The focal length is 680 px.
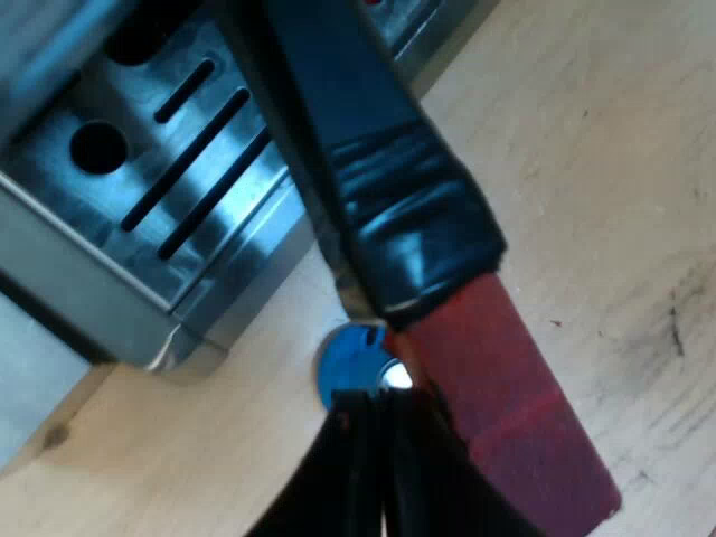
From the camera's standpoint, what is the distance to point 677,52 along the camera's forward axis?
34.1 cm

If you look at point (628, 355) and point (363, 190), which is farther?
point (628, 355)

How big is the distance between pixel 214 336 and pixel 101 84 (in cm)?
9.4

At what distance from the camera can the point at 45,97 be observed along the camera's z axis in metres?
0.225

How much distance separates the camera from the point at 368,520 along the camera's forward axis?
0.263ft

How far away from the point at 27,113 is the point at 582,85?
243 mm

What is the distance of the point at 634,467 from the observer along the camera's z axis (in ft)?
1.045

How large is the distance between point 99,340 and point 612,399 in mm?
226

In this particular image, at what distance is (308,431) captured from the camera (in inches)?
11.49

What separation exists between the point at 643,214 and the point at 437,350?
0.254 metres

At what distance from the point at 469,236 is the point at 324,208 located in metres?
0.026

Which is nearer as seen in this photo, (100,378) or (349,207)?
(349,207)

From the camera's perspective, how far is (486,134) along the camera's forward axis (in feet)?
1.042

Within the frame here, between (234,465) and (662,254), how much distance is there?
22.3 cm

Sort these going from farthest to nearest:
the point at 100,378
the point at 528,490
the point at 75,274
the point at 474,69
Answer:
the point at 474,69 > the point at 100,378 > the point at 75,274 > the point at 528,490

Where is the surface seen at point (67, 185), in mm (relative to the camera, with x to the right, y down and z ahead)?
(-99, -33, 227)

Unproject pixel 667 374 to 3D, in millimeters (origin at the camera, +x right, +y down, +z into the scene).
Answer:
(143, 42, 325)

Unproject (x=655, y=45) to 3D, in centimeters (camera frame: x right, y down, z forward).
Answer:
(14.3, -11.9, 33.9)

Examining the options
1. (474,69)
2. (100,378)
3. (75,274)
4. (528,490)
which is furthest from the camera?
(474,69)

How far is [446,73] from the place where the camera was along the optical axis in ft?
1.039

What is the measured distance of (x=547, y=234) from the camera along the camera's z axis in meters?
0.319

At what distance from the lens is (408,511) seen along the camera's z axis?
8.3cm

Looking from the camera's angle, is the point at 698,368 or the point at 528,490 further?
the point at 698,368
